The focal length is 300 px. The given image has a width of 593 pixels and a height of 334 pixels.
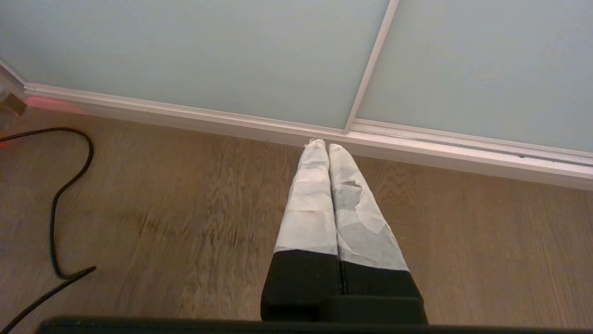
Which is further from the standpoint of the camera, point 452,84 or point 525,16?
point 452,84

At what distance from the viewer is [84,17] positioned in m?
0.543

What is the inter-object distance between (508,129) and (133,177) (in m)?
0.907

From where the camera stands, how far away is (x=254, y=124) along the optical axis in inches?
30.17

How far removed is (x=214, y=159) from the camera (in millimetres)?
785

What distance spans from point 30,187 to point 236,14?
665 mm

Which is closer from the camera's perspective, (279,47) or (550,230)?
(279,47)

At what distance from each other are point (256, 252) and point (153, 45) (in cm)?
48.7

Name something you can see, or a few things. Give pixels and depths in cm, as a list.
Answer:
- floor (186,208): 72.5 cm

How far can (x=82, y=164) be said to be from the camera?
2.468ft

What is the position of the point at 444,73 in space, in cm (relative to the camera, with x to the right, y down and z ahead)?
(26.8, -17.3, 54.8)

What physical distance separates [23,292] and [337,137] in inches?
30.30

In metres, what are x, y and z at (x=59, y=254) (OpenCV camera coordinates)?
(-0.539, 0.193, 0.661)

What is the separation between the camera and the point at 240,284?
0.661 m

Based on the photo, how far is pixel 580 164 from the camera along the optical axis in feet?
2.546

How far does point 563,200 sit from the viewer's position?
2.649 feet

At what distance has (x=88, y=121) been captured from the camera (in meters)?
0.806
